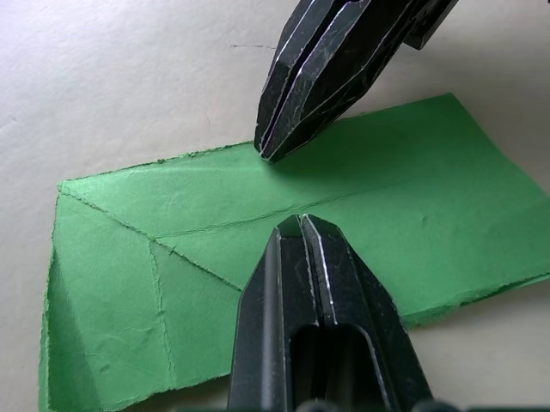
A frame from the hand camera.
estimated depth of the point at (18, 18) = 16.1 cm
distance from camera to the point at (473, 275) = 9.6 cm
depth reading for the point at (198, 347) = 8.6 cm
